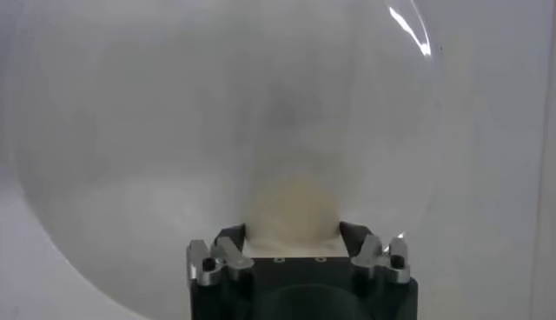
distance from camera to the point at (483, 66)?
0.304 m
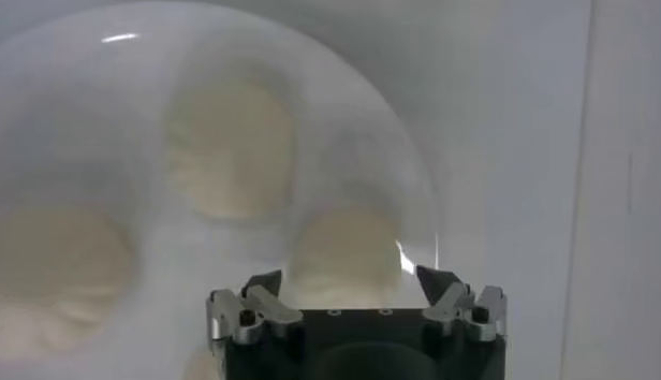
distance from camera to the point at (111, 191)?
0.211 m
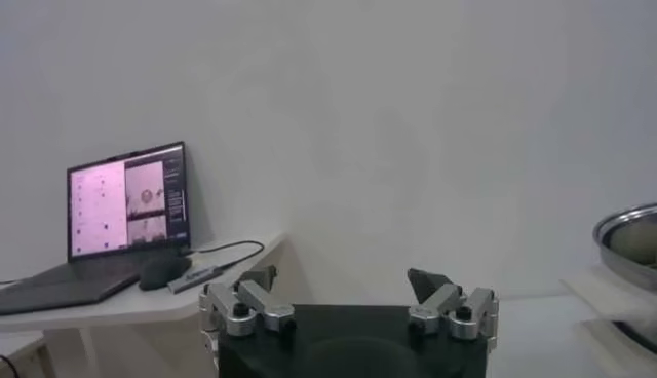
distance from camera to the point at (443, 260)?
0.708 m
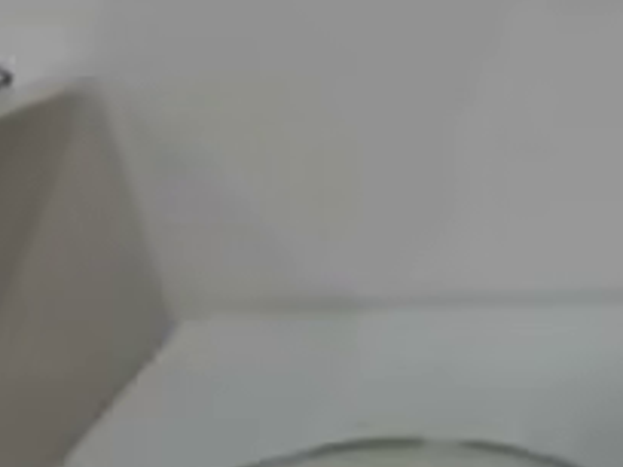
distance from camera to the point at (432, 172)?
0.790 m
